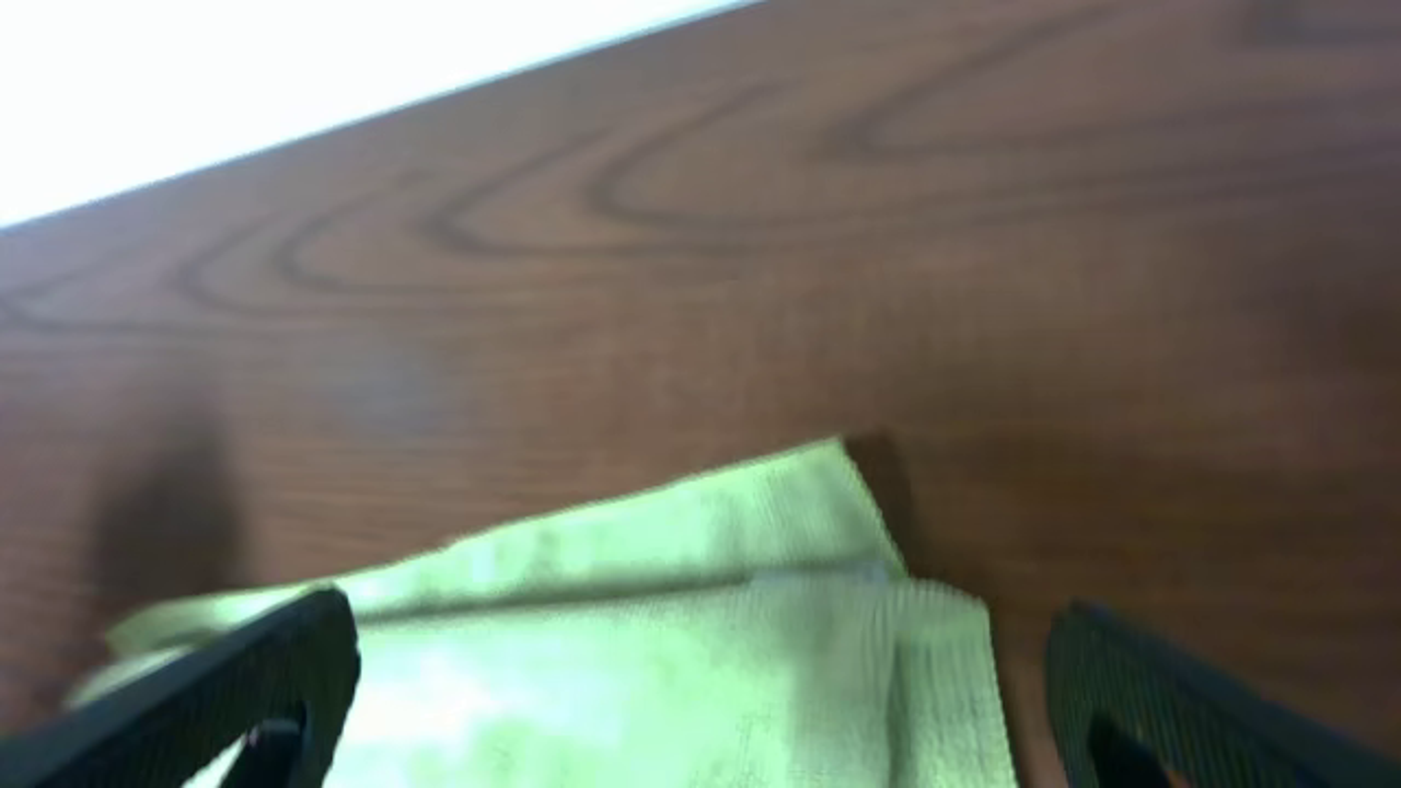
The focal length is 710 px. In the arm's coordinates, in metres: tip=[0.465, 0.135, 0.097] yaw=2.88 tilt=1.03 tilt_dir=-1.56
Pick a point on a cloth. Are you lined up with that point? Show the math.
Cloth: at (673, 635)
Where the gripper would land if lowered straight down: (852, 721)
Error right in the picture ~ -0.046 m
Error up in the picture ~ 0.023 m
Picture right, in the arm's axes = (cos(yaw), sin(yaw)) = (cos(2.88), sin(2.88)) = (-0.966, 0.259)
Picture up, in the arm's axes = (-sin(yaw), cos(yaw)) = (-0.259, -0.966)
Move = error right * picture right + error up * picture up = -0.046 * (-0.966, 0.259) + 0.023 * (-0.259, -0.966) = (0.038, -0.034) m
New position = tip + move = (0.465, 0.135) + (0.038, -0.034) = (0.503, 0.101) m
Distance to move = sqrt(0.038**2 + (-0.034)**2) = 0.051 m
Lined up (within 0.02 m)? 0.051 >= 0.02, so no
